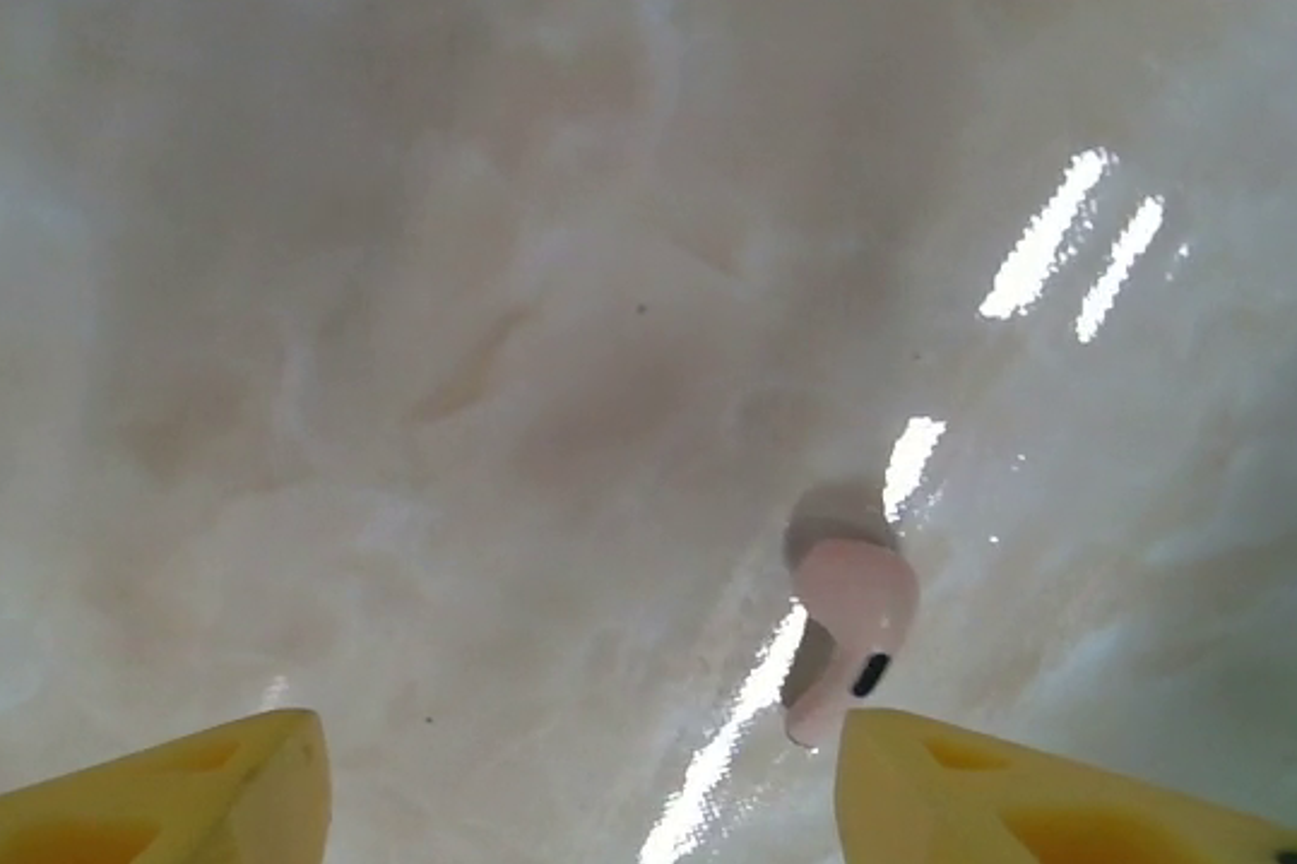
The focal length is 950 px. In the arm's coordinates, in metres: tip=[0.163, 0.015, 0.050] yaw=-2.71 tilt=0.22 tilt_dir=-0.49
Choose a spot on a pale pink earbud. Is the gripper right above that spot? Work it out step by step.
Pale pink earbud: pixel (853, 586)
Going straight down, the gripper lands at: (623, 561)
Gap right in the picture: about 0.032 m
Gap up in the picture: about 0.000 m
Picture right, in the arm's axes = (cos(yaw), sin(yaw)) = (cos(-2.71), sin(-2.71)) = (-0.908, -0.418)
Picture up, in the arm's axes = (-sin(yaw), cos(yaw)) = (0.418, -0.908)
Move = gap right * picture right + gap up * picture up = 0.032 * (-0.908, -0.418) + 0.000 * (0.418, -0.908) = (-0.029, -0.013) m
Target = tip + move = (0.163, 0.015) + (-0.029, -0.013) = (0.134, 0.002) m
Length of the move = sqrt((-0.029)^2 + (-0.013)^2) = 0.032 m
Lined up (within 0.02 m)? 0.032 >= 0.02, so no
